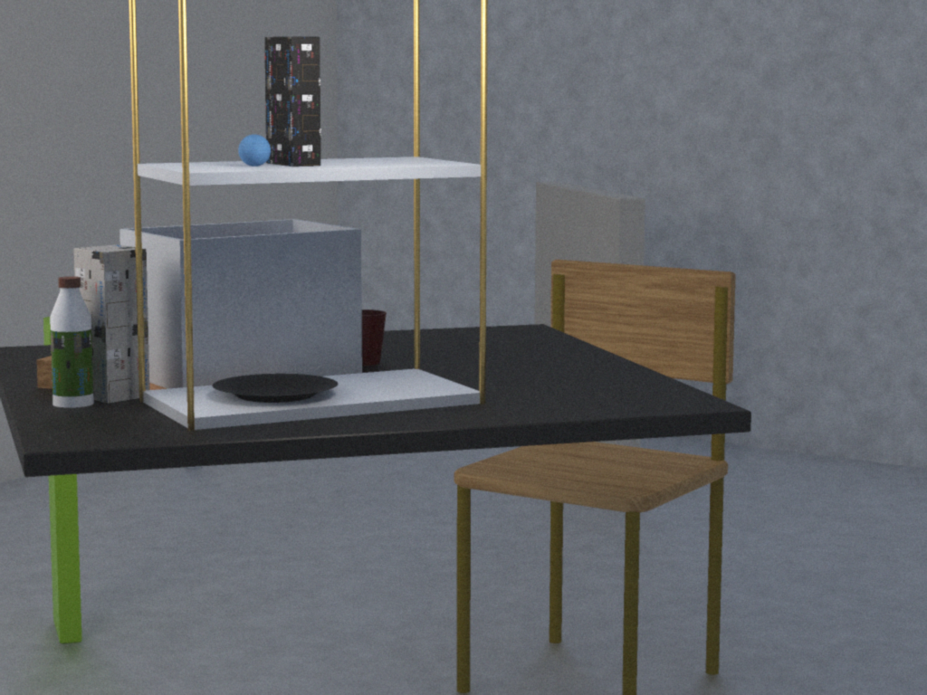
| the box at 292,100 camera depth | 2.45 m |
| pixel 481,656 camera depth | 3.98 m |
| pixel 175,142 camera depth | 6.10 m |
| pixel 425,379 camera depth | 2.66 m |
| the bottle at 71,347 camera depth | 2.51 m |
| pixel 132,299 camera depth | 2.56 m |
